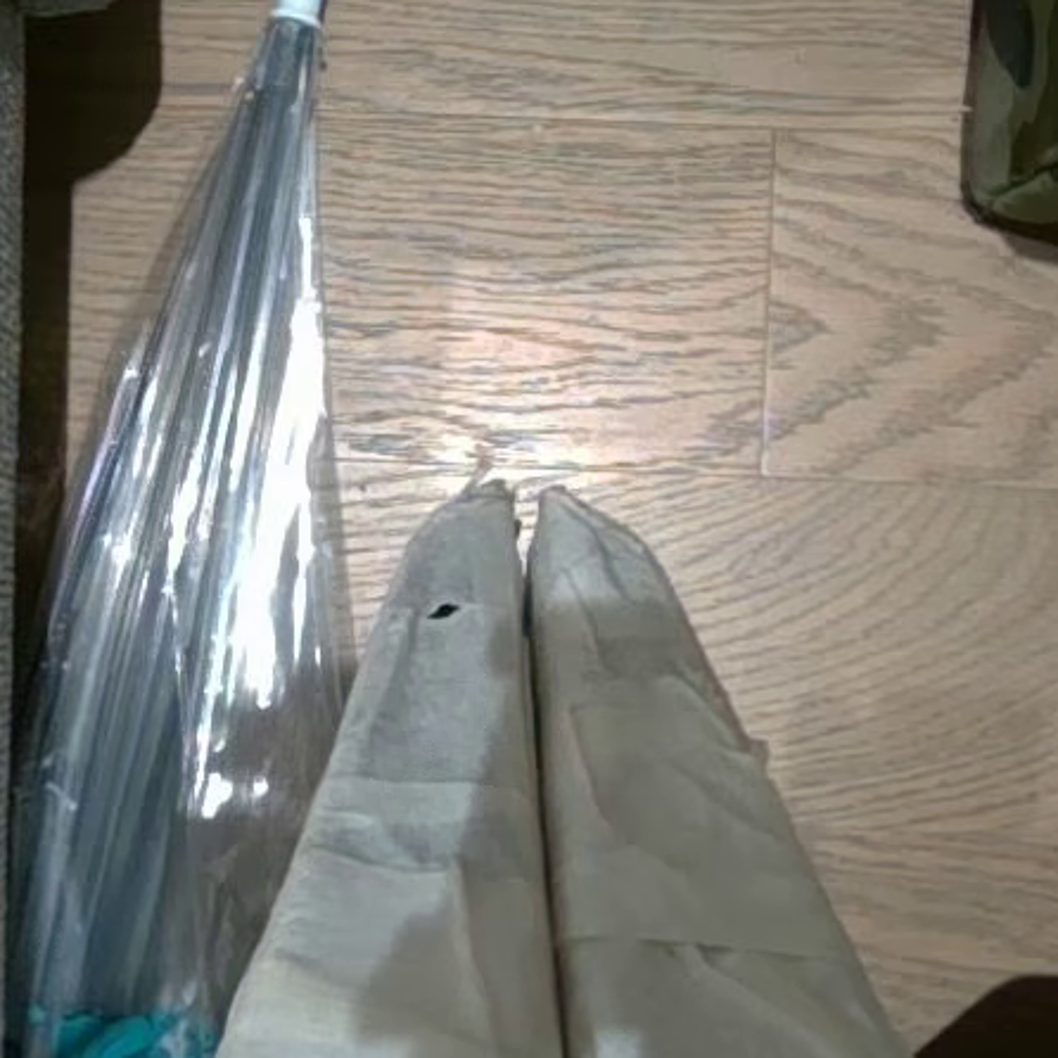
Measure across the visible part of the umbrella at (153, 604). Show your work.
True size ≈ 10.2 cm
Edges: (54, 586), (336, 638)
Size in the image = sqrt((336 - 54)^2 + (638 - 586)^2) = 287 px
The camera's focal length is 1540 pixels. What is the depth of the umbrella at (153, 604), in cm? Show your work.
Distance = focal length * true size / size in the image = 1540 * 10.2 / 287 = 54.7 cm
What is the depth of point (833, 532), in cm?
58.2
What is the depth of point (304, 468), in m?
0.555
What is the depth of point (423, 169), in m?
0.587
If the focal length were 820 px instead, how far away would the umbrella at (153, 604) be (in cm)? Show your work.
Distance = focal length * true size / size in the image = 820 * 10.2 / 287 = 29.1 cm
